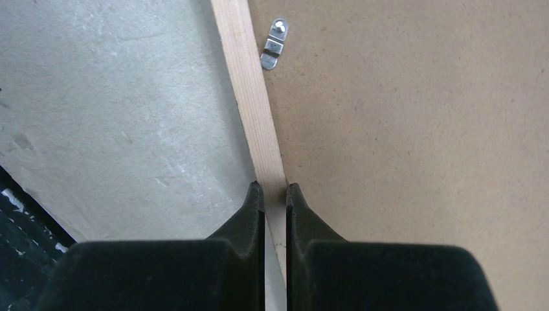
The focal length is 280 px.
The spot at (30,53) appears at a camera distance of 12.8 cm.
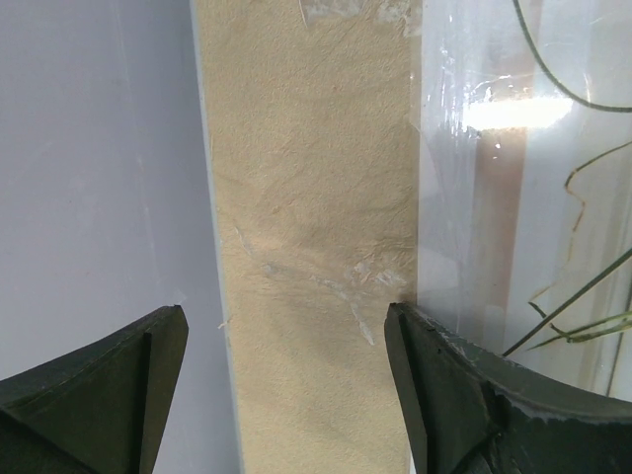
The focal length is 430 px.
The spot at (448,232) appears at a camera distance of 13.0 cm.
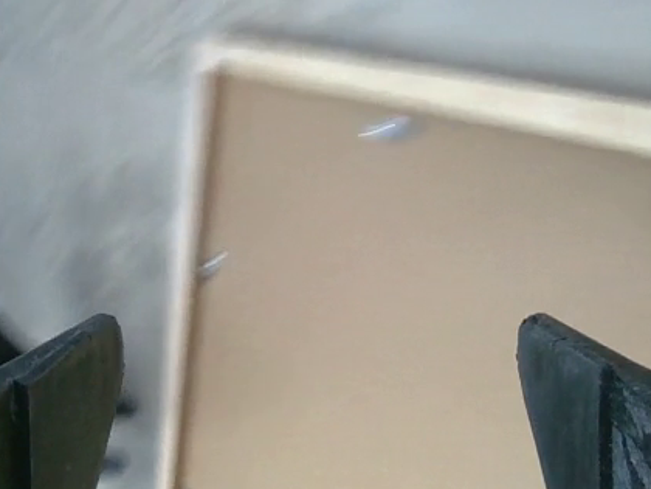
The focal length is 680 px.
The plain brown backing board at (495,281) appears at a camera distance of 27.2 cm.
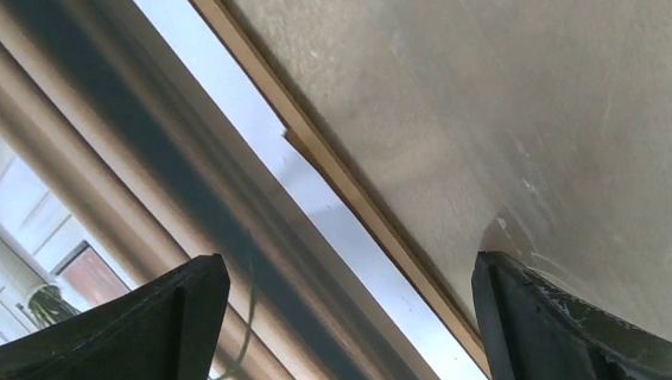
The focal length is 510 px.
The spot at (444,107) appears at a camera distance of 13.2 cm.
